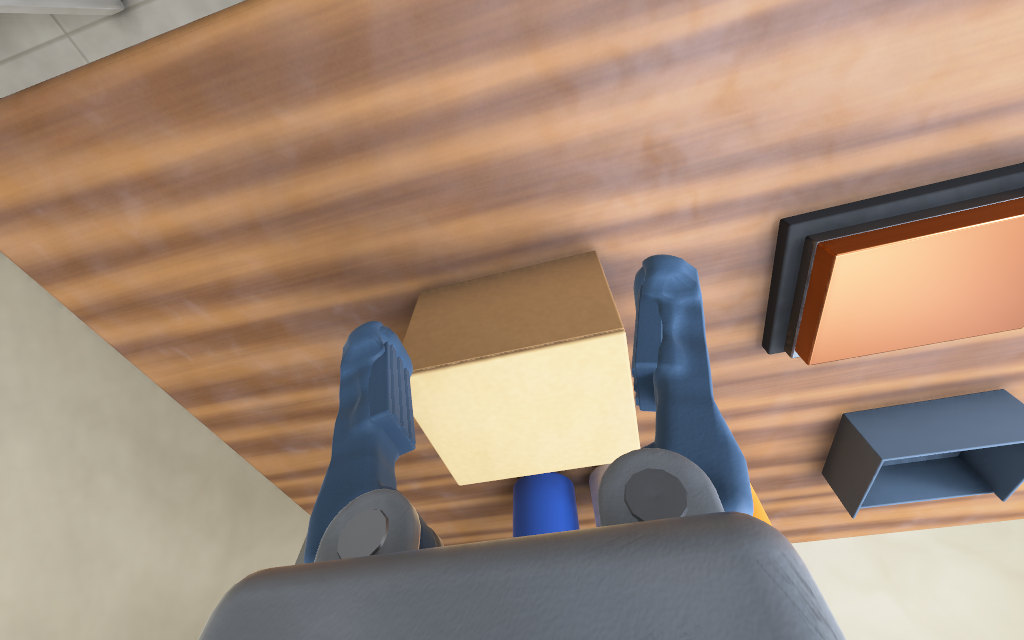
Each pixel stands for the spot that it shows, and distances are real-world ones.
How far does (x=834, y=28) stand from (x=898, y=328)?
215 mm

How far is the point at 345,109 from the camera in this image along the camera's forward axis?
0.249 meters

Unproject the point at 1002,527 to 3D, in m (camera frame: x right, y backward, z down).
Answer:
(2.724, -2.171, 1.153)

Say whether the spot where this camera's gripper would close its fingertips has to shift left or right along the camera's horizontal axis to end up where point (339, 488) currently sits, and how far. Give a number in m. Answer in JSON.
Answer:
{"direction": "left", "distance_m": 0.036}

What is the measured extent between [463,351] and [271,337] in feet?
0.732

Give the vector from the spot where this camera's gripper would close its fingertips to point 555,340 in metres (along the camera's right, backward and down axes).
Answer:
(0.026, -0.113, 0.013)

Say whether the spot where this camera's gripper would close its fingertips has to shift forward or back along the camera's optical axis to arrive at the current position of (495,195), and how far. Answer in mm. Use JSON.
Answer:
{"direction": "forward", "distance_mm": 159}

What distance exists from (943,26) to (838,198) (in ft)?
0.327

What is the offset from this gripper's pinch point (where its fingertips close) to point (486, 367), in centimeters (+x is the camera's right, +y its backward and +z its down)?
(-1.6, -11.9, 3.0)

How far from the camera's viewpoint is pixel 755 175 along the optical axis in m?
0.273

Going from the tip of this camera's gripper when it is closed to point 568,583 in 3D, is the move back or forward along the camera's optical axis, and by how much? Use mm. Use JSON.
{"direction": "back", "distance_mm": 82}

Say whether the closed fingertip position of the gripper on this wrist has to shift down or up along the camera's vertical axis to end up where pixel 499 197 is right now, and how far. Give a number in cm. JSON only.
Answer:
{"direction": "up", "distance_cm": 8.8}

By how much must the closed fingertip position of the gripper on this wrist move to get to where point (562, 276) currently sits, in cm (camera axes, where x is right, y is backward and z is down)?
(3.7, -16.7, -3.1)

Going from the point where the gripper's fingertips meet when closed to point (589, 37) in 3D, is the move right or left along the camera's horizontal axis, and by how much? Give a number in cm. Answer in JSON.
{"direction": "right", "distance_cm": 4.4}

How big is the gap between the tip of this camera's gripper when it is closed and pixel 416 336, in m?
0.172

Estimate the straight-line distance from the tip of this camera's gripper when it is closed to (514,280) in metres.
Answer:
0.183

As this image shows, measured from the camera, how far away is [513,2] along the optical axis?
21.7cm

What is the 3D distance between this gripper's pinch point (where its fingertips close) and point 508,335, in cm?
12.9

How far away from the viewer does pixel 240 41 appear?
0.228m

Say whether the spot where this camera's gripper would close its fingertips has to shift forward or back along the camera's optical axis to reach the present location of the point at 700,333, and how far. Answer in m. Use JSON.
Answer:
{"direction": "back", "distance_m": 0.035}
